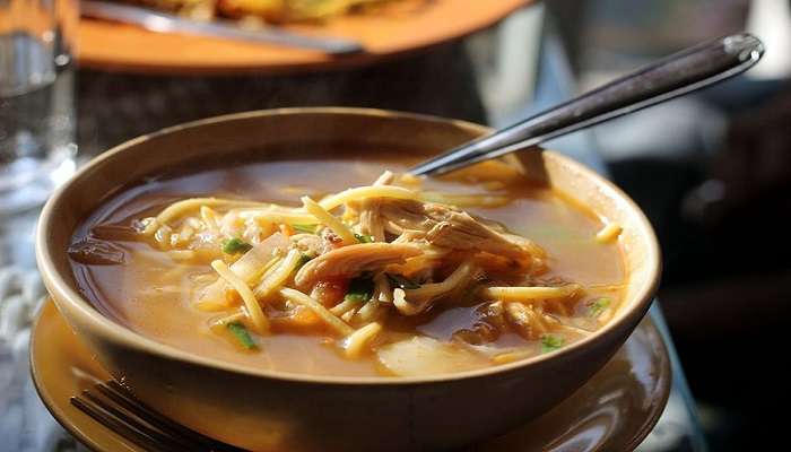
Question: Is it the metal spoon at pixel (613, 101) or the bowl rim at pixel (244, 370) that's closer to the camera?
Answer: The bowl rim

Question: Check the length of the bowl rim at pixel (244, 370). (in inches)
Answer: About 5.8 inches

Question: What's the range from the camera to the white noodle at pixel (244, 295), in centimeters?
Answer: About 42.4 centimeters

